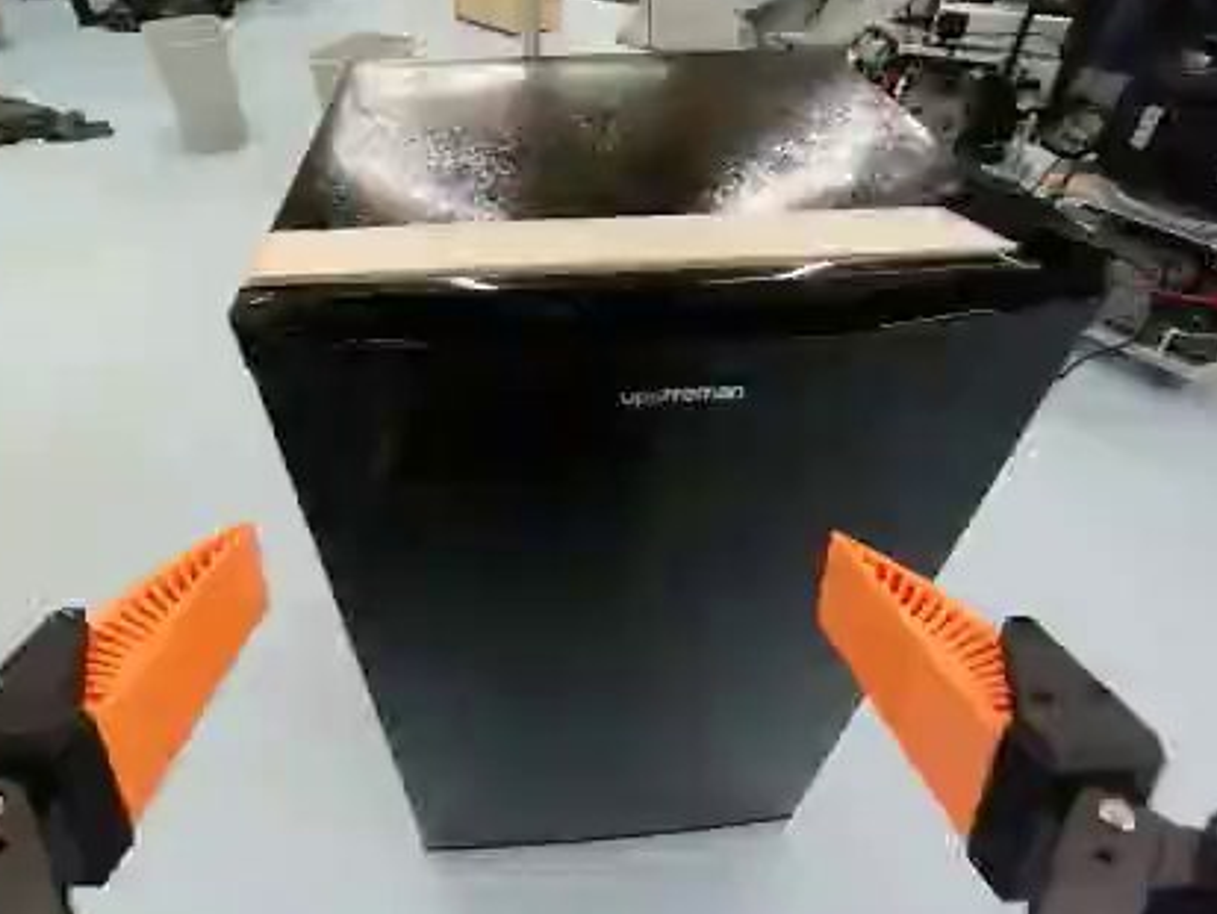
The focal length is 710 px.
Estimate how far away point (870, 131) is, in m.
0.533
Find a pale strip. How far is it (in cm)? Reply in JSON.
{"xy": [626, 246], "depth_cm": 40.1}
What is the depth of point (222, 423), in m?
1.442
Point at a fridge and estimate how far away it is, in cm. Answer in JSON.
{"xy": [596, 570], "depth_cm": 50.7}
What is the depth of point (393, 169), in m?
0.482
